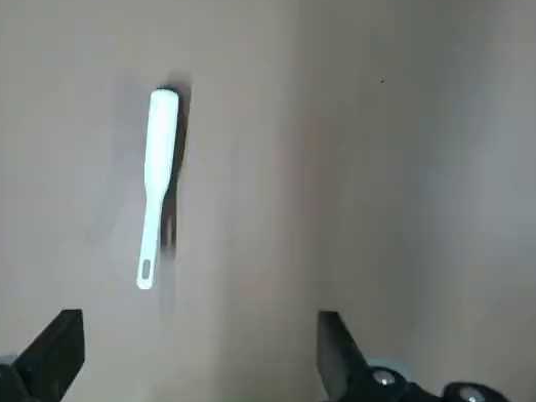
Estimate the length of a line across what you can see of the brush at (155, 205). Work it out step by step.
Real size: about 27.9 cm
Edges: (149, 289), (165, 88)
Apparent size = sqrt((165 - 149)^2 + (289 - 88)^2) = 202 px
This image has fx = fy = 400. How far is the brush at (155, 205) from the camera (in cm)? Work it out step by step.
Depth = focal length * real size / apparent size = 400 * 27.9 / 202 = 55.2 cm
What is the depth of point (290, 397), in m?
0.67
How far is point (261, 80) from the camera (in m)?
0.59
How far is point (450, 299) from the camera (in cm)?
63.6
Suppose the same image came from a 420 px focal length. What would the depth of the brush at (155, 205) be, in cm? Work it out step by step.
Depth = focal length * real size / apparent size = 420 * 27.9 / 202 = 58.0 cm
